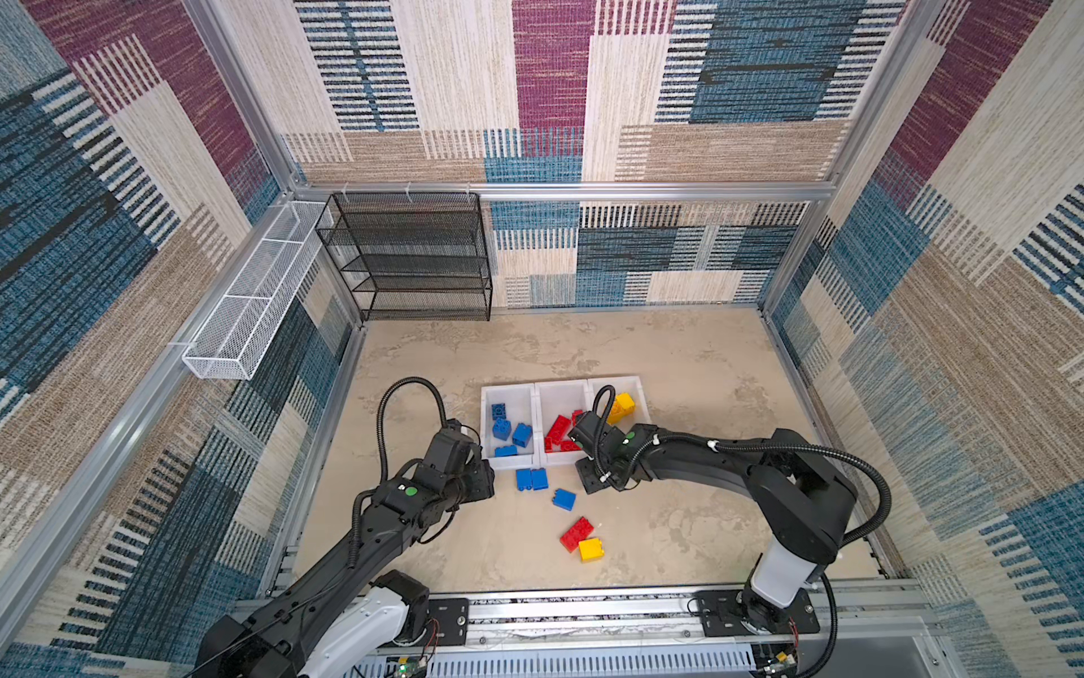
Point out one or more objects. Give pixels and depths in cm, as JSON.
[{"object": "blue lego pair back", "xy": [534, 479], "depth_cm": 90.3}, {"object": "aluminium front rail", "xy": [889, 621], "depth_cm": 75.5}, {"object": "white wire mesh basket", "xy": [241, 327], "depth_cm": 73.7}, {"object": "black wire shelf rack", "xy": [403, 256], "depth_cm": 111.4}, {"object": "yellow lego", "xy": [591, 548], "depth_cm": 80.6}]
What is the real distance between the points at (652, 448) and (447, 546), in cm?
46.7
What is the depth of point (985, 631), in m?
0.67
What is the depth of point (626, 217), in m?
1.05
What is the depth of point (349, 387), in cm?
108.6
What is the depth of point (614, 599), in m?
0.78
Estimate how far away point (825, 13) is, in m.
0.73
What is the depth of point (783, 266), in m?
1.12
